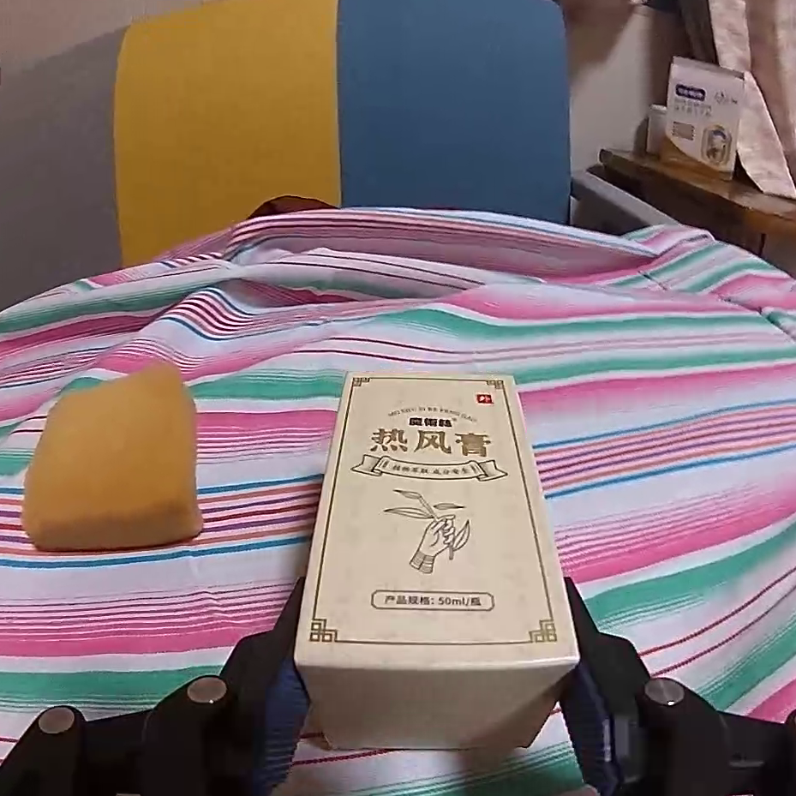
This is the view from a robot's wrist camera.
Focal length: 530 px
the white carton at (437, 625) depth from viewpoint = 9.0 cm
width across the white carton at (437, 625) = 4.9 cm
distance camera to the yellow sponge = 15.4 cm
